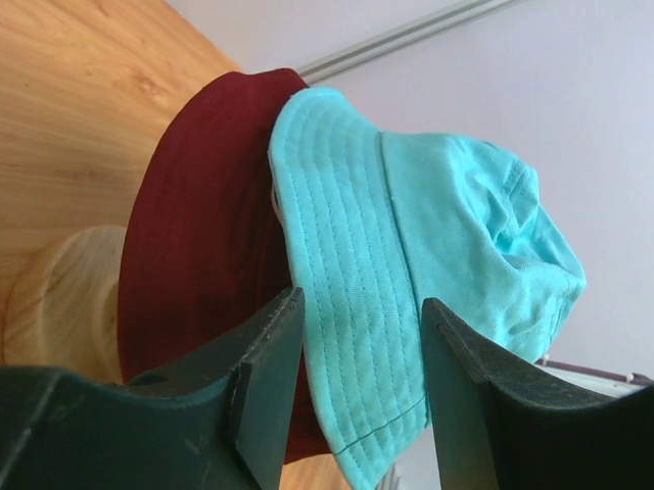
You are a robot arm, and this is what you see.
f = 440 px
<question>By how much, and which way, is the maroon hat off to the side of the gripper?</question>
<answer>left by 6.3 cm</answer>
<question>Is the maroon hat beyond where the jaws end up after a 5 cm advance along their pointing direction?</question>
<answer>no</answer>
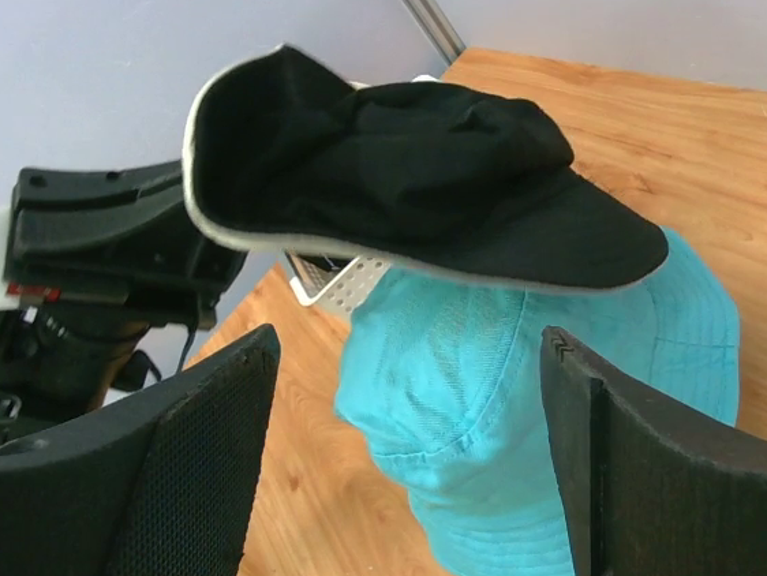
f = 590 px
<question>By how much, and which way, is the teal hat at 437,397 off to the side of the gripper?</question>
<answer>right by 0.7 cm</answer>
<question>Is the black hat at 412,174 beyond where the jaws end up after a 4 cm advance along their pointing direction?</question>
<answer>yes</answer>
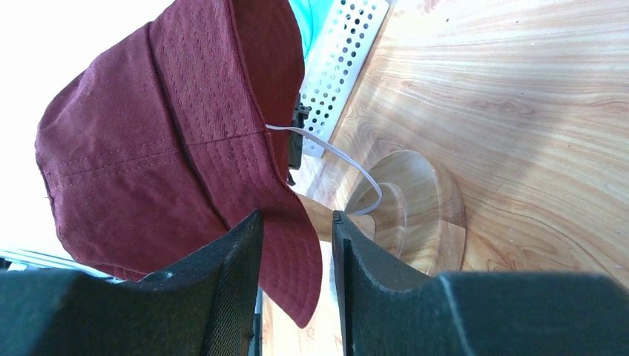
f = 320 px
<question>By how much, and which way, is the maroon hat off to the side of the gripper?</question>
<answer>left by 6.1 cm</answer>
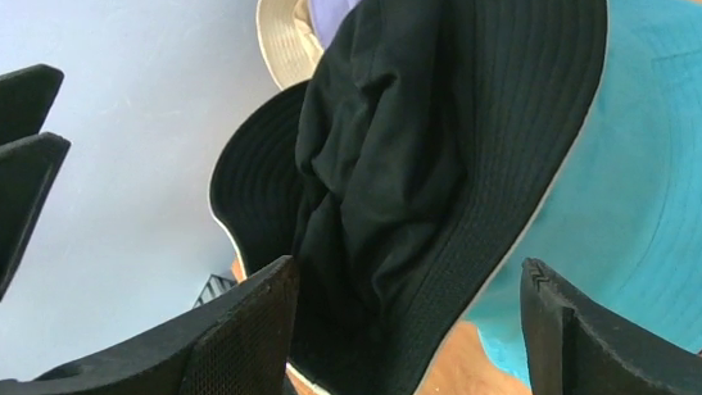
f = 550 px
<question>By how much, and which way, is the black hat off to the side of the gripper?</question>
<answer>left by 1.3 cm</answer>
